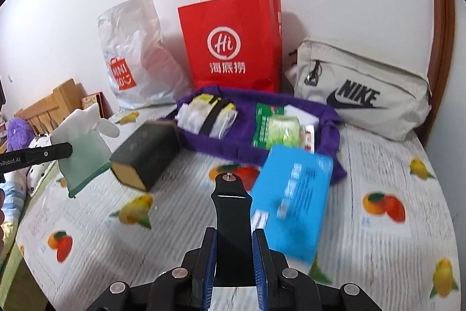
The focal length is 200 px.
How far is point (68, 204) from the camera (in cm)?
31.0
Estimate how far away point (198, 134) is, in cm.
34.6
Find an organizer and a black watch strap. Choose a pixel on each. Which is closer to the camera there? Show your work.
Organizer: pixel (326, 112), depth ≈ 37.7 cm
Black watch strap: pixel (232, 215), depth ≈ 12.4 cm
Comparison: 12.4 < 37.7
Closer to the camera: black watch strap
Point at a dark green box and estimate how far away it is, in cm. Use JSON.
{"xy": [146, 155], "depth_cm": 29.2}
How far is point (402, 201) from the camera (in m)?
0.25
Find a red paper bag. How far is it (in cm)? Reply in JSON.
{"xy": [230, 43], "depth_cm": 39.2}
